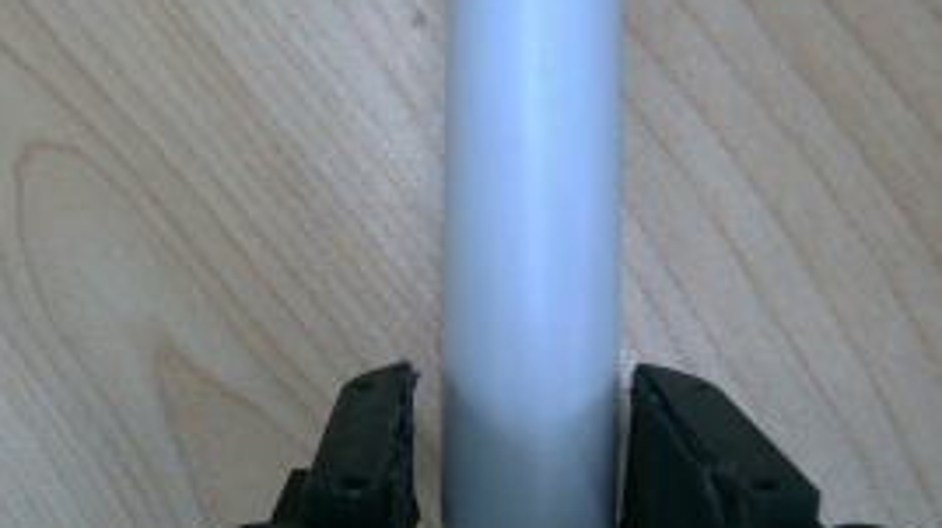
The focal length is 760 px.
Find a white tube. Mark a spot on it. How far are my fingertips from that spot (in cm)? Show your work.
Where the fingertips would meet: at (517, 421), depth ~ 11.2 cm
White tube: at (534, 5), depth ~ 8.6 cm
Forward = object depth - fingertip depth = 8.6 - 11.2 = -2.6 cm
Right of the fingertips ~ 0.0 cm
Down from the fingertips ~ -4.9 cm
Distance = sqrt(forward**2 + right**2 + down**2) = sqrt((-2.6)**2 + 0.0**2 + (-4.9)**2) = 5.5 cm
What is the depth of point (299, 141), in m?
0.124
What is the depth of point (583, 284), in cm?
8.8
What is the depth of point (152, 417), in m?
0.122
